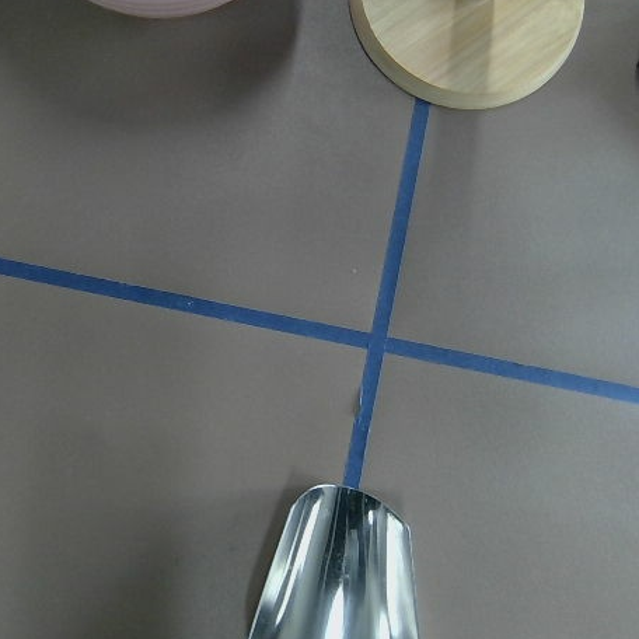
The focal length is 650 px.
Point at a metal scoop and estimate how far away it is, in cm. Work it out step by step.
Position in the image: (337, 607)
Endpoints: (268, 575), (412, 575)
Apparent span = 412 - 268 = 144 px
True span ≈ 8.4 cm
Depth = focal length · true span / apparent span = 650 · 8.4 / 144 = 37.9 cm
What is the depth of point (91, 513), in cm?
38.7
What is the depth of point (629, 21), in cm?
42.7
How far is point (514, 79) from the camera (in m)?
0.409
